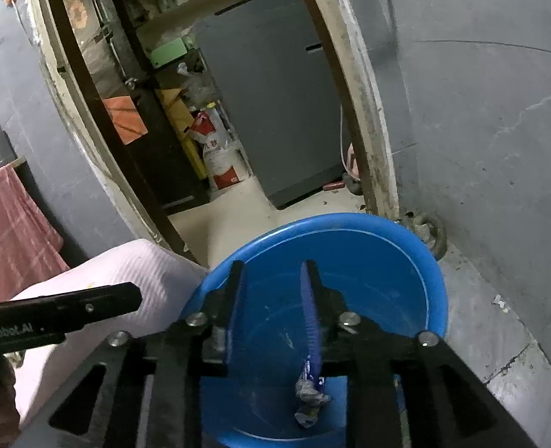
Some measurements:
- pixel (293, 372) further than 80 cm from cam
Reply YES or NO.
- NO.
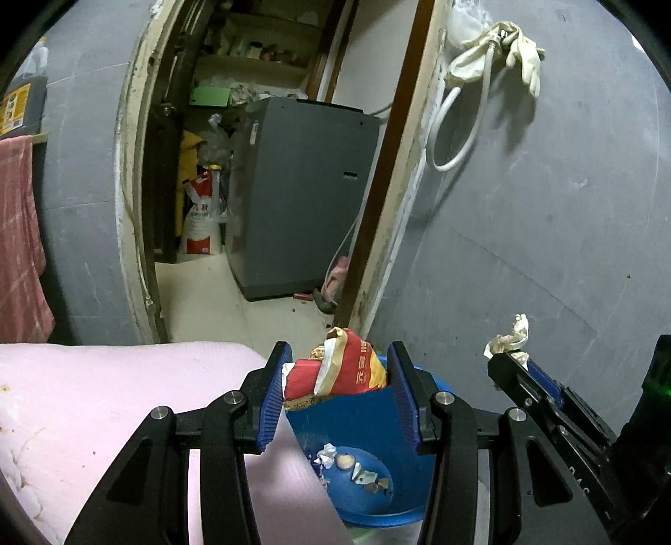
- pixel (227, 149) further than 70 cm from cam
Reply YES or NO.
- YES.
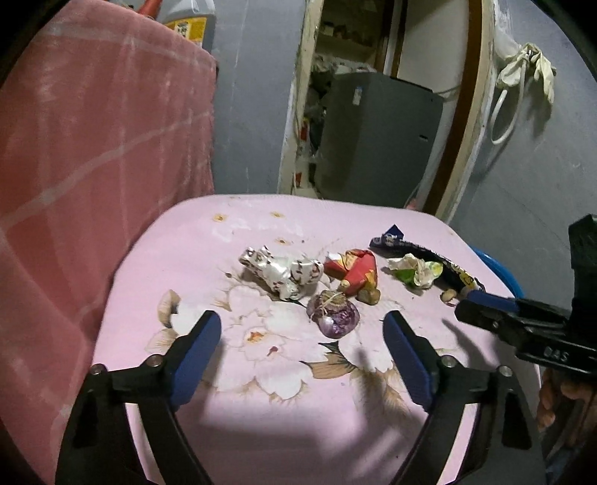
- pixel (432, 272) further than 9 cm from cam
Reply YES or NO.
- YES.
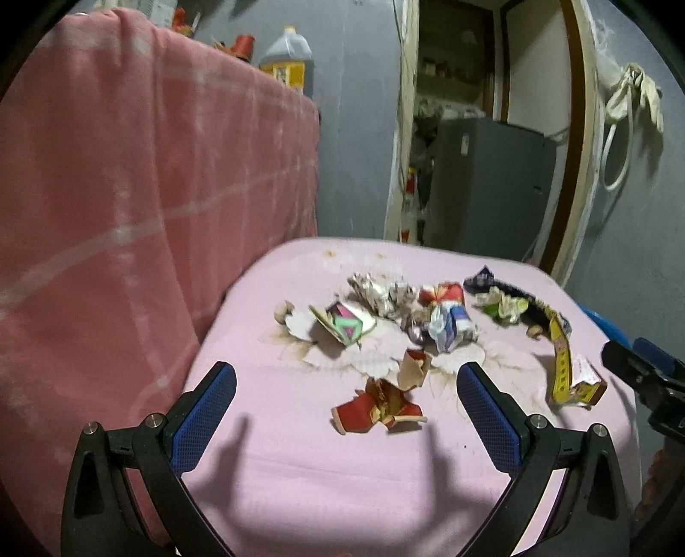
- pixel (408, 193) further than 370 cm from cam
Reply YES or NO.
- NO.
